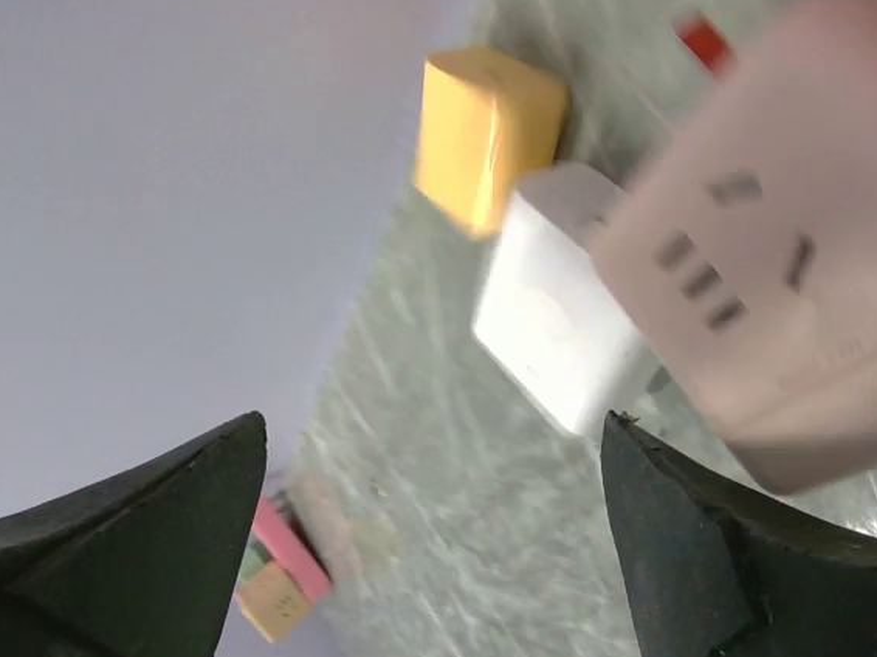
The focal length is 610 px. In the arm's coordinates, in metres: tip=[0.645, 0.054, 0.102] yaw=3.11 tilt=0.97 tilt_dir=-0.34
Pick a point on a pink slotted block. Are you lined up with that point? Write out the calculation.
Pink slotted block: at (750, 329)
Where the gripper would land if lowered vertically: (560, 368)
Offset right in the image: about 0.055 m
Offset up in the image: about 0.050 m
Image right, in the arm's axes = (cos(yaw), sin(yaw)) = (cos(3.11), sin(3.11)) = (-1.000, 0.032)
Image up, in the arm's axes = (-sin(yaw), cos(yaw)) = (-0.032, -1.000)
Move = offset right * image right + offset up * image up = 0.055 * (-1.000, 0.032) + 0.050 * (-0.032, -1.000) = (-0.057, -0.048) m
New position = tip + move = (0.645, 0.054) + (-0.057, -0.048) = (0.588, 0.006) m
Distance to move = sqrt((-0.057)^2 + (-0.048)^2) = 0.075 m
Lined up (within 0.02 m)? 0.075 >= 0.02, so no
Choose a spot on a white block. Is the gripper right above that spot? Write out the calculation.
White block: at (564, 335)
Where the gripper would land if lowered vertically: (560, 368)
Offset right in the image: about 0.001 m
Offset up in the image: about 0.011 m
Image right, in the arm's axes = (cos(yaw), sin(yaw)) = (cos(3.11), sin(3.11)) = (-1.000, 0.032)
Image up, in the arm's axes = (-sin(yaw), cos(yaw)) = (-0.032, -1.000)
Move = offset right * image right + offset up * image up = 0.001 * (-1.000, 0.032) + 0.011 * (-0.032, -1.000) = (-0.001, -0.011) m
New position = tip + move = (0.645, 0.054) + (-0.001, -0.011) = (0.644, 0.043) m
Distance to move = sqrt((-0.001)^2 + (-0.011)^2) = 0.011 m
Lined up (within 0.02 m)? 0.011 < 0.02, so yes
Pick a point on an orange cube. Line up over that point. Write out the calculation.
Orange cube: at (487, 134)
Where the gripper would land if lowered vertically: (560, 368)
Offset right in the image: about -0.039 m
Offset up in the image: about 0.055 m
Image right, in the arm's axes = (cos(yaw), sin(yaw)) = (cos(3.11), sin(3.11)) = (-1.000, 0.032)
Image up, in the arm's axes = (-sin(yaw), cos(yaw)) = (-0.032, -1.000)
Move = offset right * image right + offset up * image up = -0.039 * (-1.000, 0.032) + 0.055 * (-0.032, -1.000) = (0.037, -0.056) m
New position = tip + move = (0.645, 0.054) + (0.037, -0.056) = (0.682, -0.002) m
Distance to move = sqrt(0.037^2 + (-0.056)^2) = 0.067 m
Already lined up (within 0.02 m)? 0.067 >= 0.02, so no
